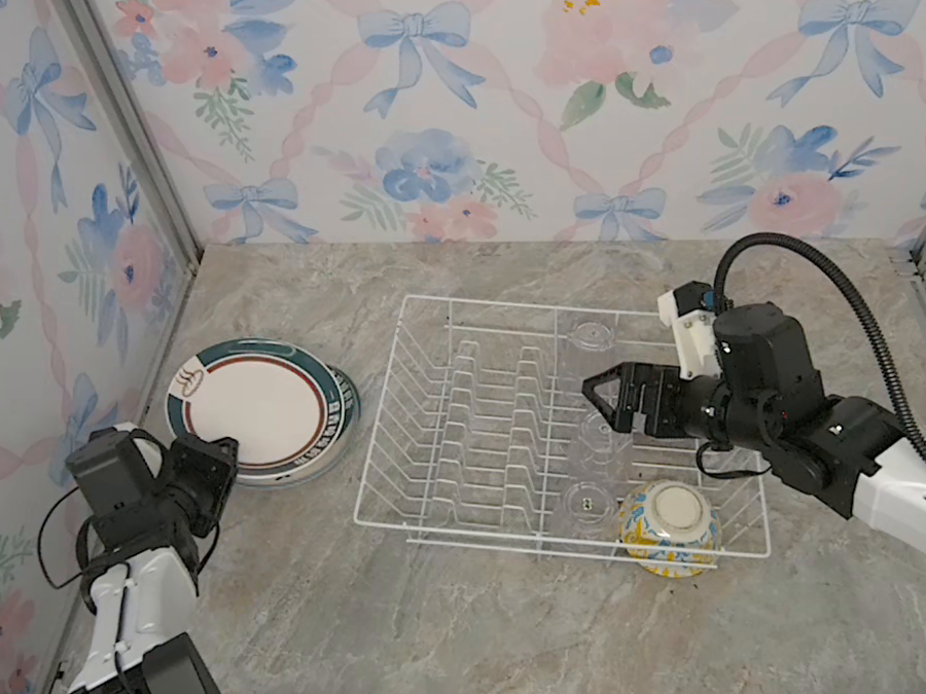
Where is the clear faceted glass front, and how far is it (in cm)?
(588, 506), 83.7 cm
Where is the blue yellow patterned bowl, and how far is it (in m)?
(671, 527), 0.859 m
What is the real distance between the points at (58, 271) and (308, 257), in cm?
37.6
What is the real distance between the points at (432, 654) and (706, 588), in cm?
32.0
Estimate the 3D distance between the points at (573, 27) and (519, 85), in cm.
11.0
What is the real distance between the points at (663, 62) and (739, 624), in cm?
70.3
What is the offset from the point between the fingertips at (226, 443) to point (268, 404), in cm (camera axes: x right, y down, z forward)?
2.6, -3.9, 6.8
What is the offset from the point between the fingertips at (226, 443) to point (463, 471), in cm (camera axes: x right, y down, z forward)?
26.7, 4.7, 8.2
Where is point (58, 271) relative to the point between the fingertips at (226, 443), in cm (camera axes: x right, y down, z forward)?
-21.8, -20.1, 4.0
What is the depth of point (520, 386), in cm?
99.5
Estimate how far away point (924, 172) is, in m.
1.138
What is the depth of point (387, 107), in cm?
106.0
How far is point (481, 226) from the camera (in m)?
1.223
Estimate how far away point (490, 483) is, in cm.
97.0
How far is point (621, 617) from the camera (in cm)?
87.2
